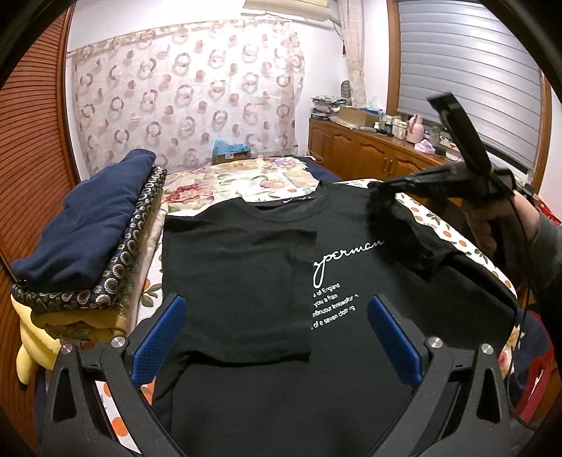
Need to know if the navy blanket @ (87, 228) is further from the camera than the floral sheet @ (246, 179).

No

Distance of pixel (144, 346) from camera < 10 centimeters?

Yes

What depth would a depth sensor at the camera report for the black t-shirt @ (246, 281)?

About 23.1 centimeters

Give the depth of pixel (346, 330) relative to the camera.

About 18.3 centimeters

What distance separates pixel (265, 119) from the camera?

About 179.2 centimeters

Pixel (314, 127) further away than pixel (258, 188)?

Yes

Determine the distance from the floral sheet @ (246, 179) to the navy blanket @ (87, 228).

About 100.5 centimeters

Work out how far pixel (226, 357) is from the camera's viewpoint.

About 15.8 centimeters

